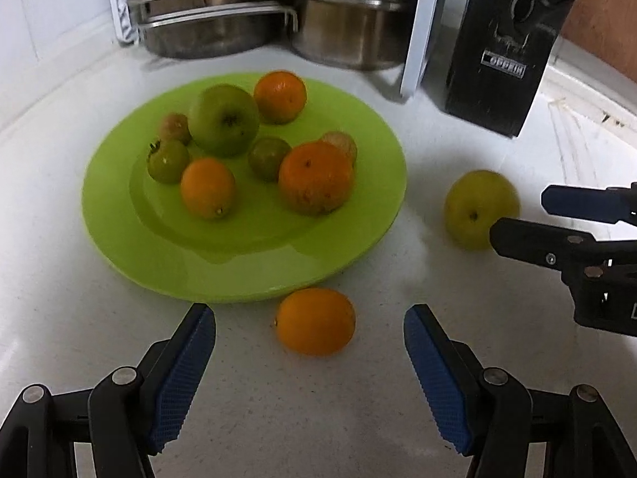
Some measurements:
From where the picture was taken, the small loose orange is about 142 mm away.
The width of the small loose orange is 36 mm.
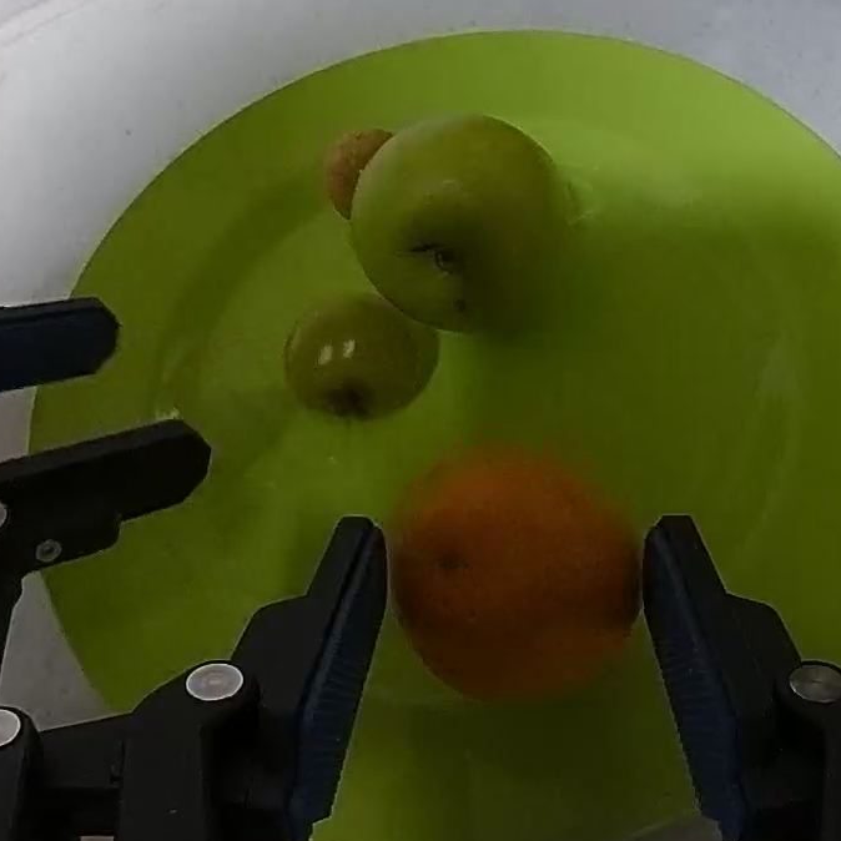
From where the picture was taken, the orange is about 113 mm away.
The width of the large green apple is 49 mm.
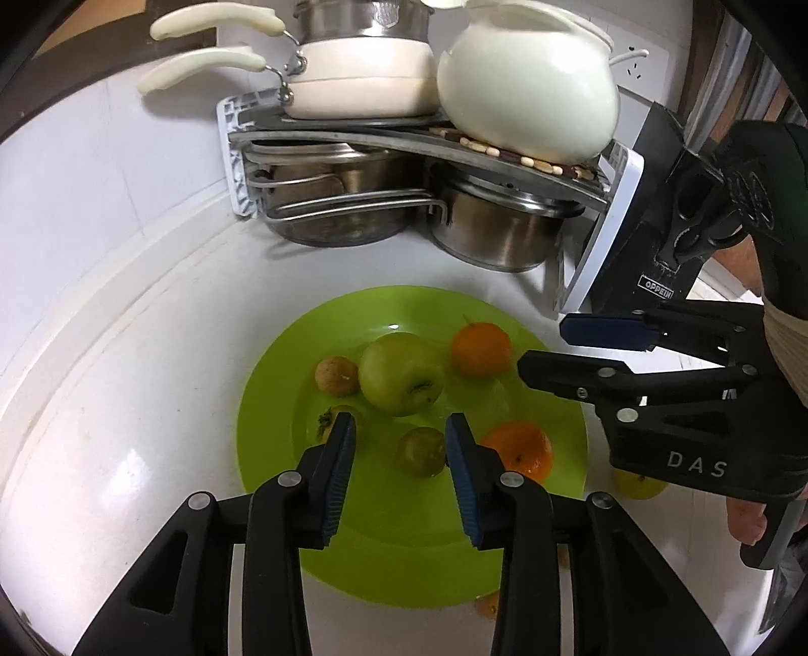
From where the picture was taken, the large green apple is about 163 mm away.
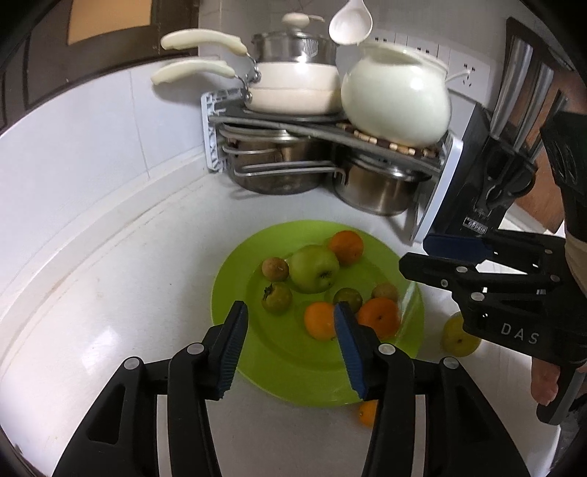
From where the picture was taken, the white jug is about 191 mm away.
